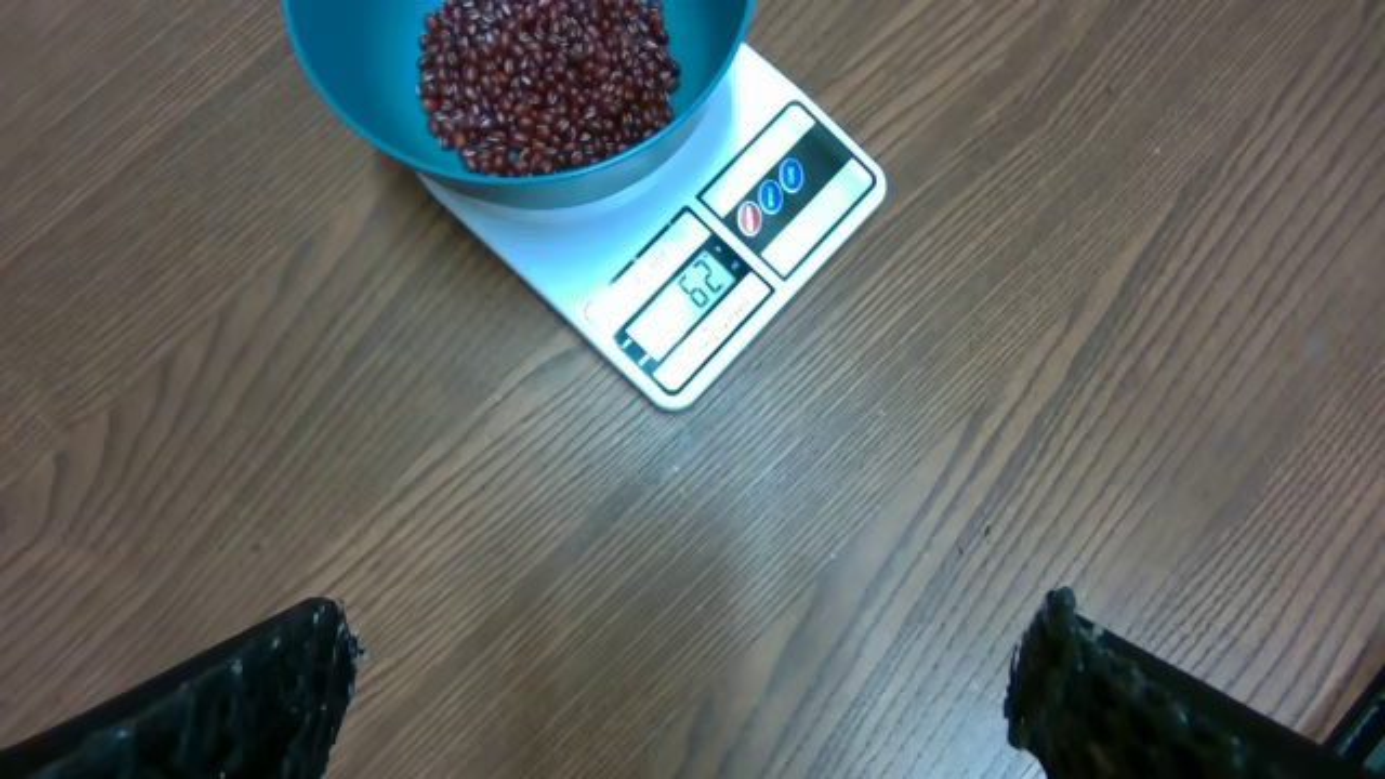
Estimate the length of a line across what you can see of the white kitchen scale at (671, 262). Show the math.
Actual size ~ 15.0 cm
Edges: (549, 301), (771, 68)
Apparent size = sqrt((771 - 549)**2 + (301 - 68)**2) = 322 px
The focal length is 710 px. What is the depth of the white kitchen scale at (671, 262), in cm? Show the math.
Distance from the camera = focal length * actual size / apparent size = 710 * 15.0 / 322 = 33.1 cm
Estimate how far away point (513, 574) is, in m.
0.311
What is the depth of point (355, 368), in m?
0.323
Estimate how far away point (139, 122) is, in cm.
34.1
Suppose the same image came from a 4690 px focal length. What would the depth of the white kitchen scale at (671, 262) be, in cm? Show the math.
Distance from the camera = focal length * actual size / apparent size = 4690 * 15.0 / 322 = 218.5 cm
